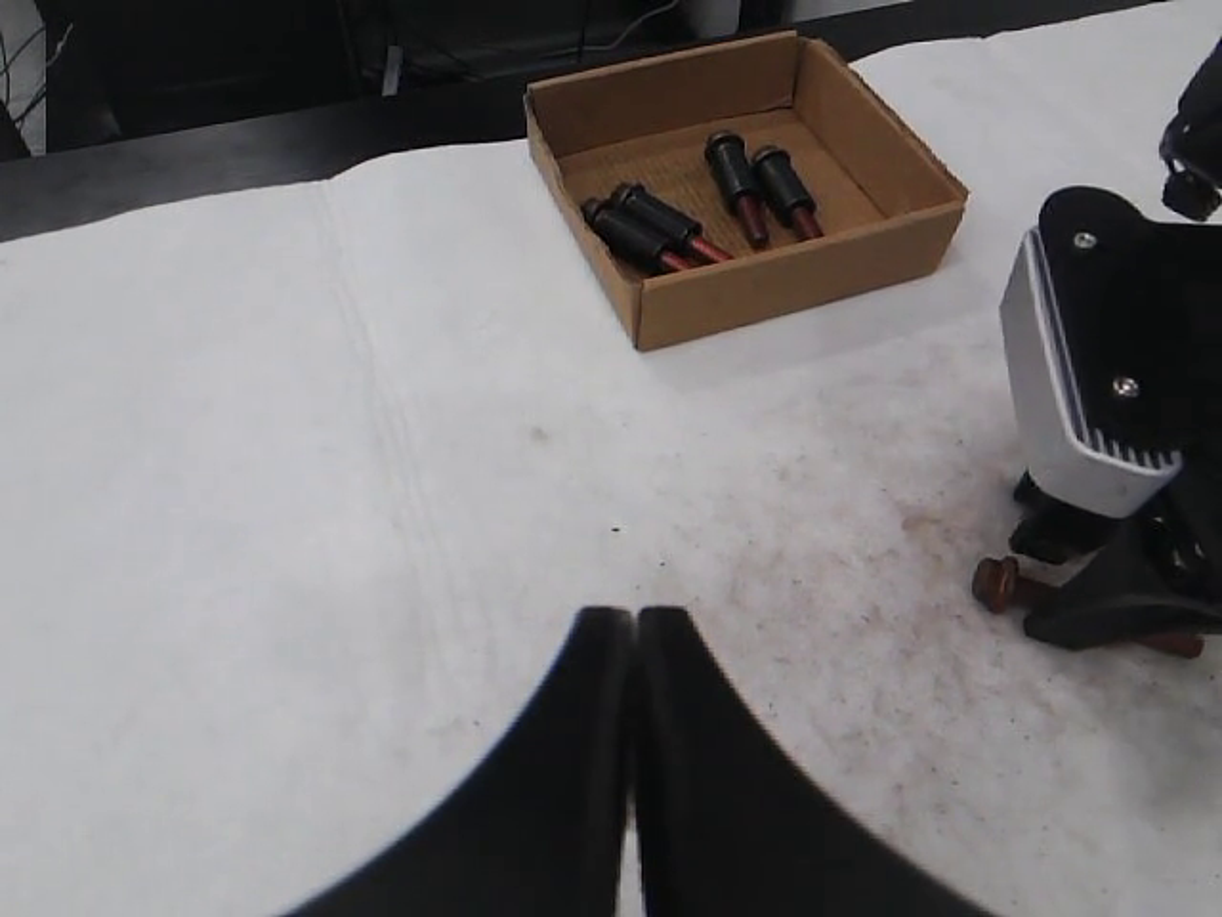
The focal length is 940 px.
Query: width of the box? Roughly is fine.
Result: 0.17 m
